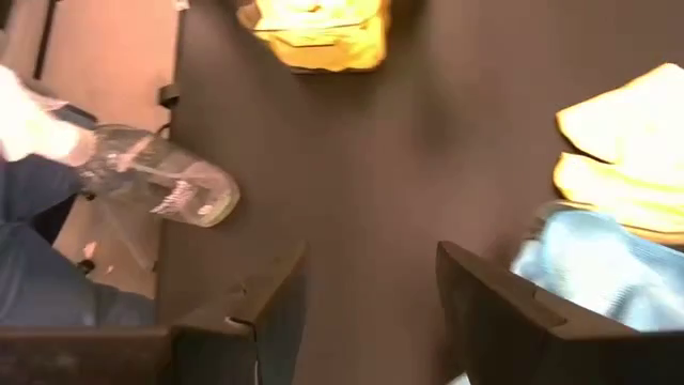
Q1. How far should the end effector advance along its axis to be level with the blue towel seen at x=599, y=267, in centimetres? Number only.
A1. 12.5

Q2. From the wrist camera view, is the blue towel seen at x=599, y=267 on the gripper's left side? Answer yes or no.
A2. No.

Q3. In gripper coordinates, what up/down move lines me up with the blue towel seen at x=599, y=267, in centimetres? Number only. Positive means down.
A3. 8.5

